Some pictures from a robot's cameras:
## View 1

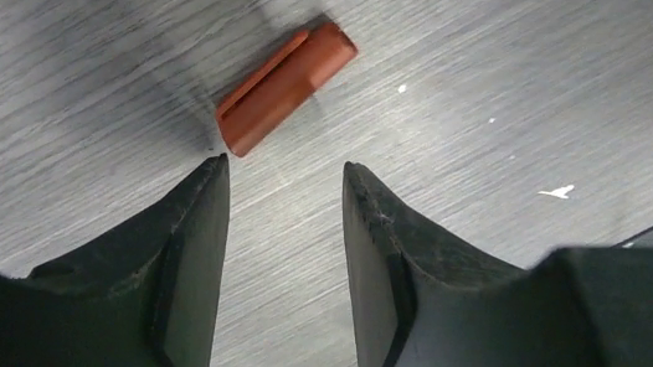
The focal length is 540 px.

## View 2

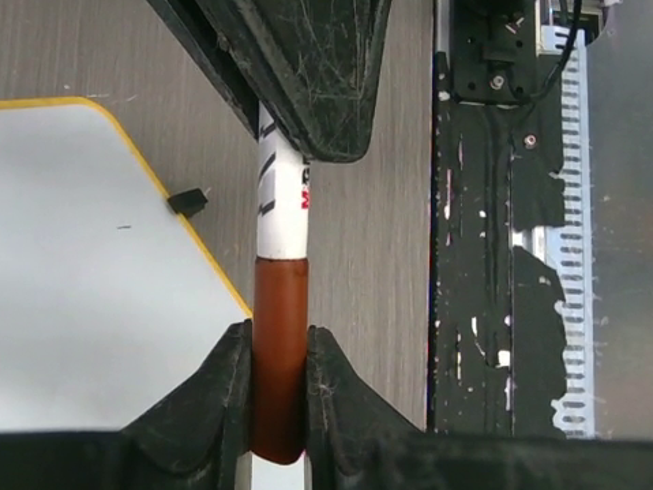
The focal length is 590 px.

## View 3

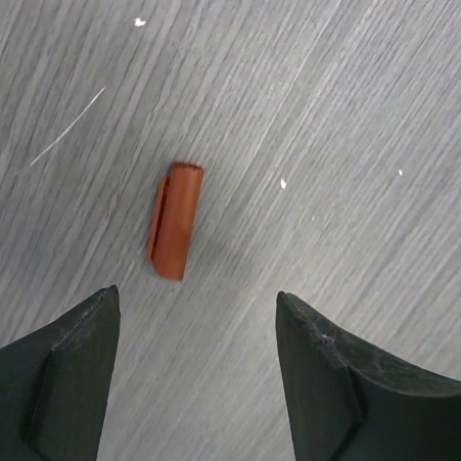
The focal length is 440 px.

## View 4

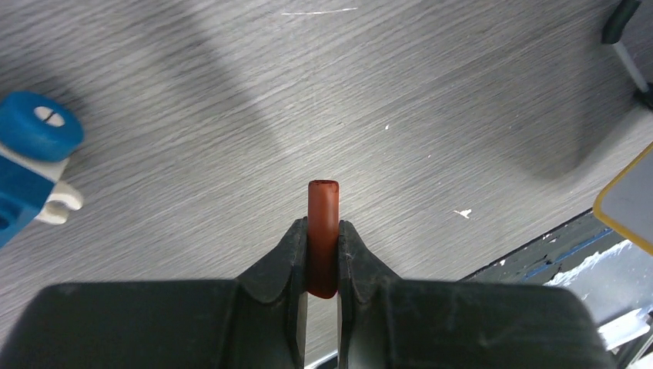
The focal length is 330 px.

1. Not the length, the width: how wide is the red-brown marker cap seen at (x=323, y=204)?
Roughly 1.0 cm.
